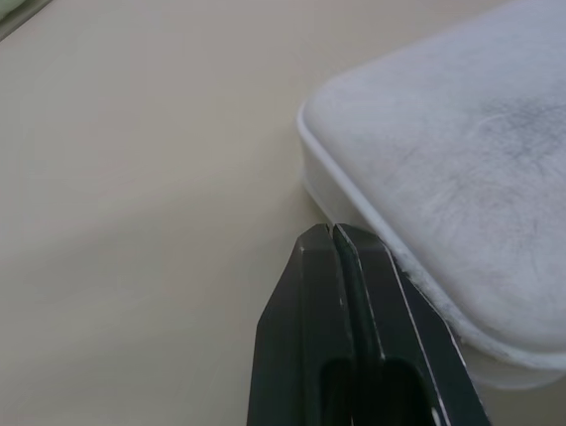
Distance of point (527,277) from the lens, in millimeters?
68 millimeters
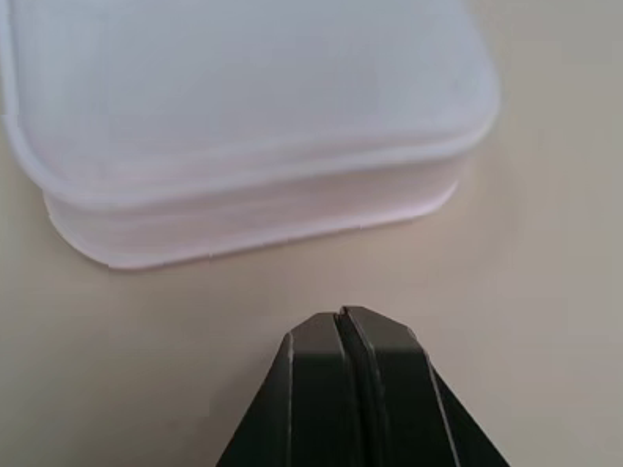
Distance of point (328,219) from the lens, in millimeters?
111 millimeters
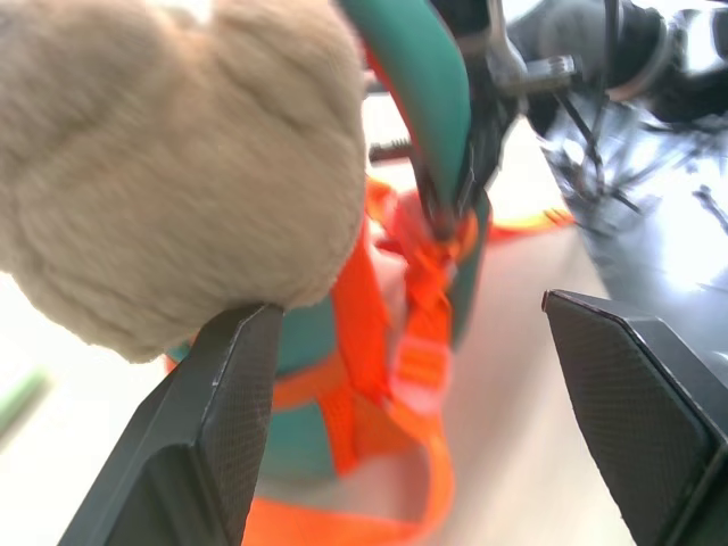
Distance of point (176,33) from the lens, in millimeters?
77 millimeters
